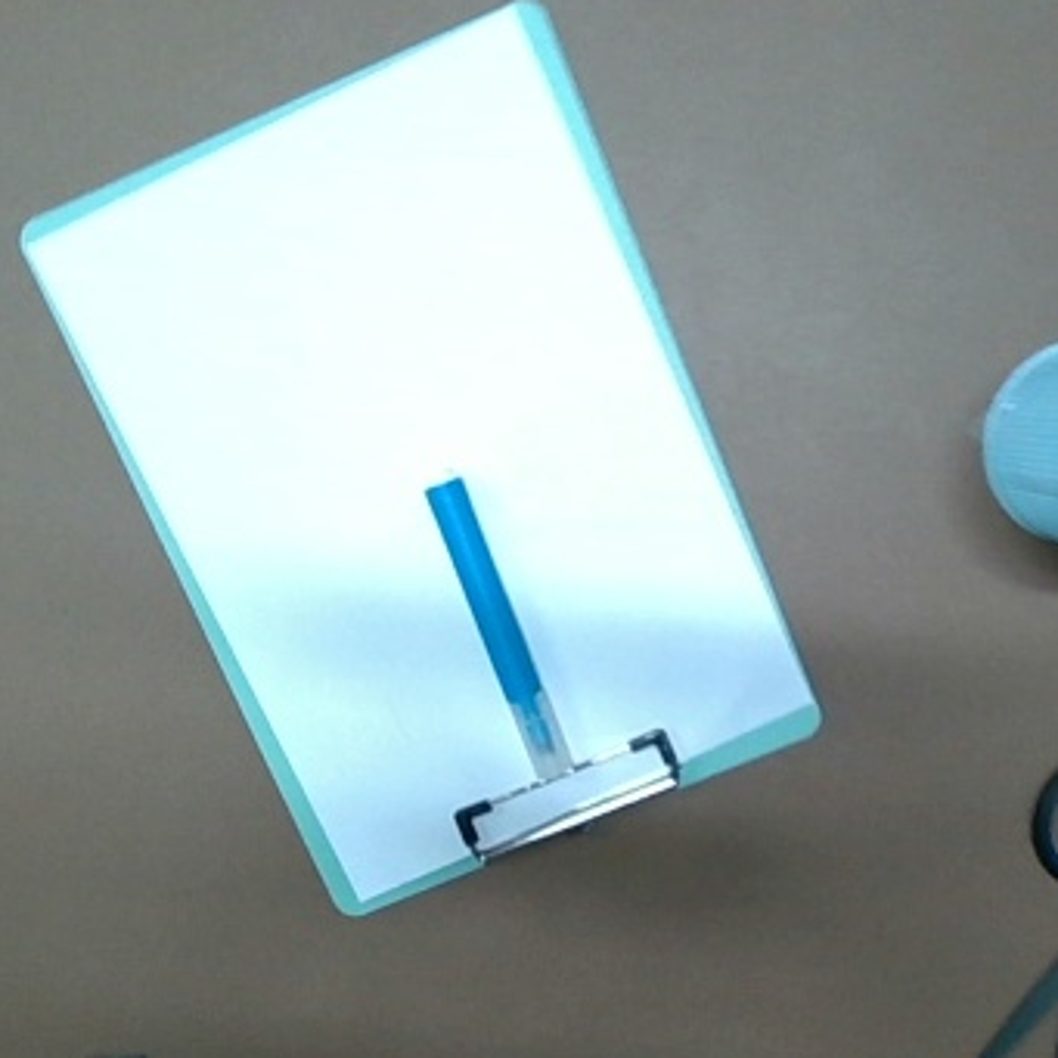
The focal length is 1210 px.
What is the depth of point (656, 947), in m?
0.521
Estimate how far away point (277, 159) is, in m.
0.463
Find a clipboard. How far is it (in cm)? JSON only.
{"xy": [380, 296], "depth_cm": 47.1}
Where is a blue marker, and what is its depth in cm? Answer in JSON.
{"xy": [460, 532], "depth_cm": 47.4}
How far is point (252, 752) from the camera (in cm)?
50.6
